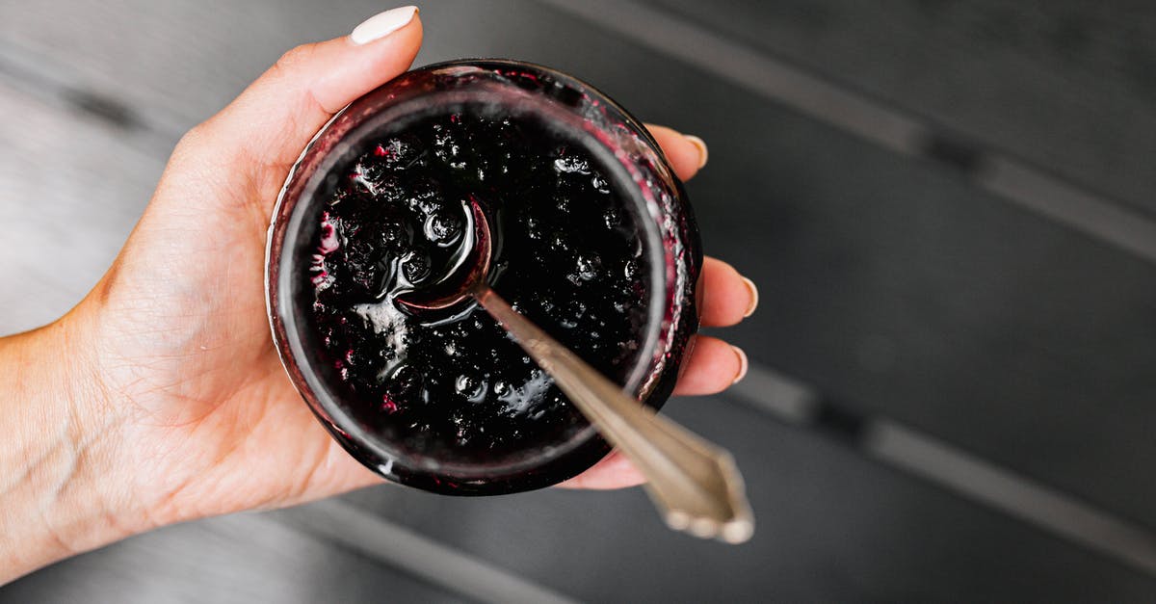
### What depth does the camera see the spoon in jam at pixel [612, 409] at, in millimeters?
208mm

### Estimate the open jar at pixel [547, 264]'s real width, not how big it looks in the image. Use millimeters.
97mm

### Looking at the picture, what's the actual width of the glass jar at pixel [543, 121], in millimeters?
98mm

